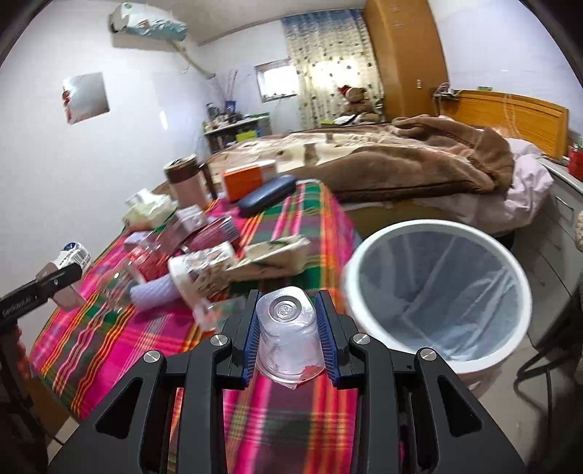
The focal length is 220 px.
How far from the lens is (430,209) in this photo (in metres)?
0.583

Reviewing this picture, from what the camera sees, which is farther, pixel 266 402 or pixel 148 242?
pixel 148 242

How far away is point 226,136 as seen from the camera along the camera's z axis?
8.051 feet

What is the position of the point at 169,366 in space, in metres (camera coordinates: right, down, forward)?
(-0.042, 0.045, 0.064)

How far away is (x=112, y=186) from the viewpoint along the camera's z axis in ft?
4.053

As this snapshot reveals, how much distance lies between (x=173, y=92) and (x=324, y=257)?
97.48 inches

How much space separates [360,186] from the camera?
2.088 ft

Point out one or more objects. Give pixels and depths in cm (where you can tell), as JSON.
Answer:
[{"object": "plastic bottle", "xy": [141, 266], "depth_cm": 27.5}, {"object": "brown blanket", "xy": [419, 164], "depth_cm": 58.3}, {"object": "white trash bin", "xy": [437, 292], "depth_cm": 30.7}, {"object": "paper cup", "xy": [200, 270], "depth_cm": 23.8}, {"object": "dark glasses case", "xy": [265, 195]}, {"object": "clear plastic cup", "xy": [287, 335]}]

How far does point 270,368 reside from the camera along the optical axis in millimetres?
105

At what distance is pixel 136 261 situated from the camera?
27.2 cm

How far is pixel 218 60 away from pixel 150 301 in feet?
10.362

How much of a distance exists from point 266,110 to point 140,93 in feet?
5.257

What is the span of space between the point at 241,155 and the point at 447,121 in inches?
49.41

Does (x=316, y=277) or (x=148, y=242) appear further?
(x=148, y=242)

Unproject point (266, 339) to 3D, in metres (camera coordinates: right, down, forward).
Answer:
(-0.010, 0.052, 0.113)

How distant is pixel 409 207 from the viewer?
60.7 cm

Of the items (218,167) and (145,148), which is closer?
(218,167)

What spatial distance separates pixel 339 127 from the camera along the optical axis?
1742 mm
